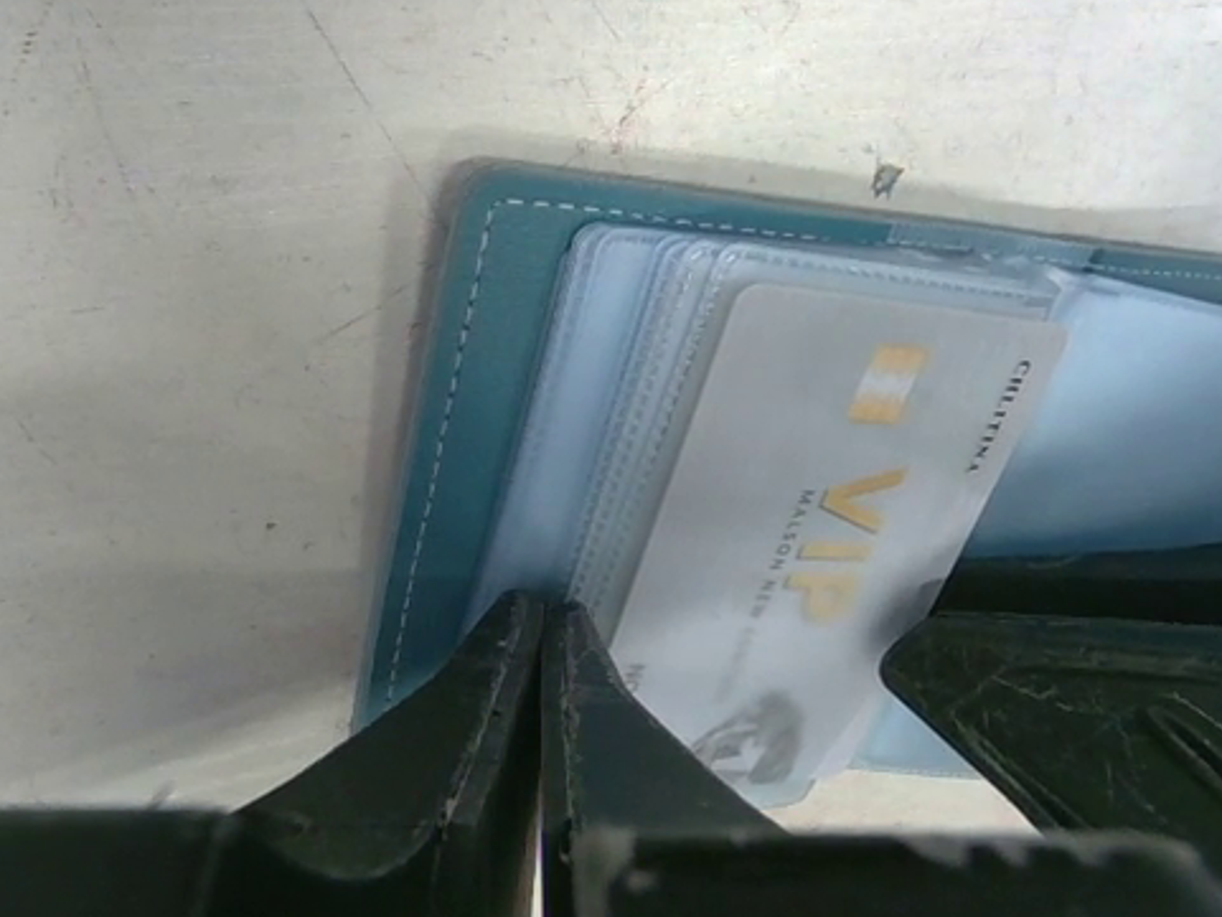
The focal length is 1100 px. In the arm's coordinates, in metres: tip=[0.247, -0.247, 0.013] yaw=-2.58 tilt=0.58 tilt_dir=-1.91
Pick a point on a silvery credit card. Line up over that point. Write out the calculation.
Silvery credit card: at (872, 394)
Spot straight below the gripper: (515, 591)
Error right in the picture ≈ 0.045 m
Error up in the picture ≈ 0.027 m
Picture right, in the arm's axes = (cos(yaw), sin(yaw)) = (cos(-2.58), sin(-2.58)) = (-0.846, -0.533)
Picture up, in the arm's axes = (-sin(yaw), cos(yaw)) = (0.533, -0.846)
Move = error right × picture right + error up × picture up = 0.045 × (-0.846, -0.533) + 0.027 × (0.533, -0.846) = (-0.024, -0.047) m
Target = tip + move = (0.247, -0.247) + (-0.024, -0.047) = (0.223, -0.294) m
Length of the move = √((-0.024)² + (-0.047)²) = 0.053 m
Lined up to begin with (within 0.02 m)? 0.053 ≥ 0.02, so no
